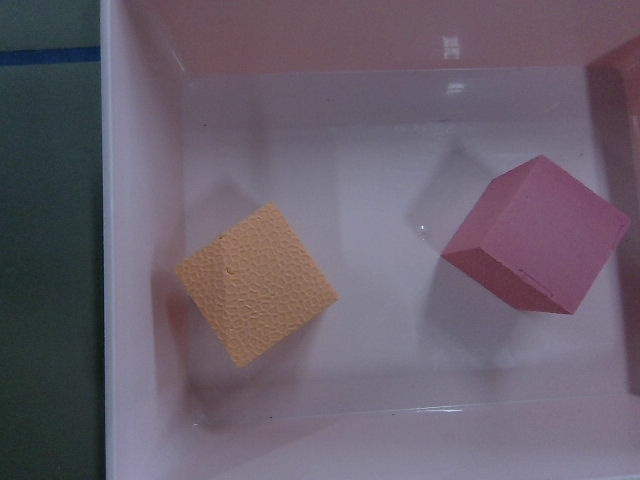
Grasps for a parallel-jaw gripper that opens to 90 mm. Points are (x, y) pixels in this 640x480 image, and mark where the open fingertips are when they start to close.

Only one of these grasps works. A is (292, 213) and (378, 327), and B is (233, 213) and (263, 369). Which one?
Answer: B

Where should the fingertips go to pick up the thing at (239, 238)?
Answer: [[234, 215], [277, 363]]

